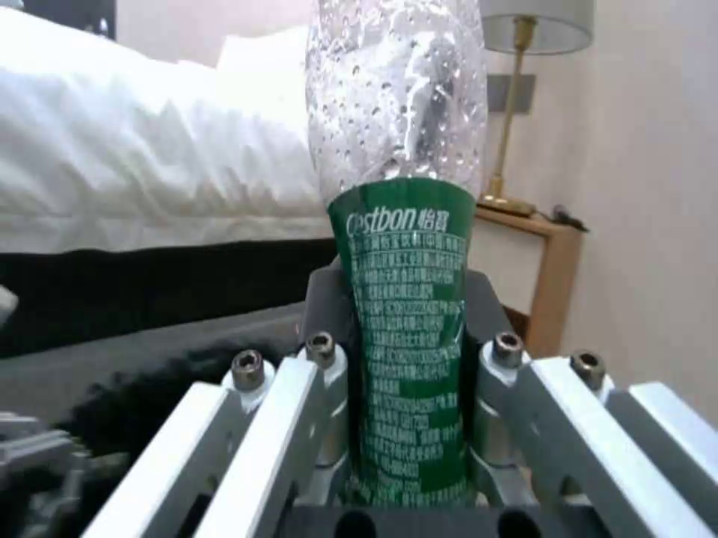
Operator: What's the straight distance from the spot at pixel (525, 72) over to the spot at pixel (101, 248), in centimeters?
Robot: 123.1 cm.
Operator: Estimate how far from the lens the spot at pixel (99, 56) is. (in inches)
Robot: 21.5 in.
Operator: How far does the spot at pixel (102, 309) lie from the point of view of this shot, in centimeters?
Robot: 61.7 cm.
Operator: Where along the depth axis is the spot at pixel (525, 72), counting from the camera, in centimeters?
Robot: 119.3 cm.
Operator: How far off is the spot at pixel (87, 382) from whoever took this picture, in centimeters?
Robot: 60.6 cm.
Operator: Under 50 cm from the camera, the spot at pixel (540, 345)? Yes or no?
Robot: No.
